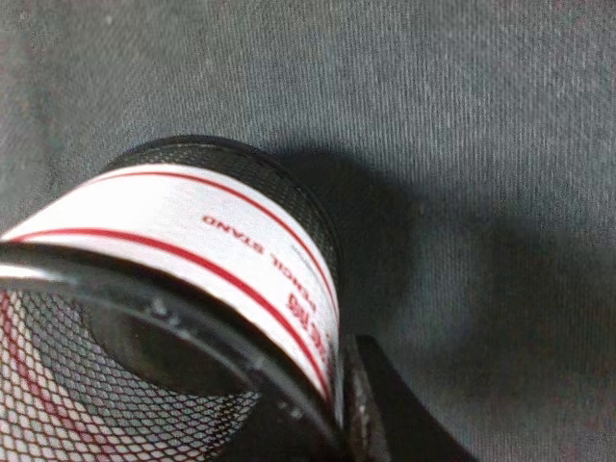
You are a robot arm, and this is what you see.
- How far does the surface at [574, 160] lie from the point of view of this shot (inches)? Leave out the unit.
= 7.3
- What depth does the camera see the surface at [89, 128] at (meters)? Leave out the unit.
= 0.214
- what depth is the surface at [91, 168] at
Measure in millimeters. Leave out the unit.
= 219
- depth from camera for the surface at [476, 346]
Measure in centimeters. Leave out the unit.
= 21.1
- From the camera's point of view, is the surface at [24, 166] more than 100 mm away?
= Yep
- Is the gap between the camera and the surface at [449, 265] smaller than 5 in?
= Nope
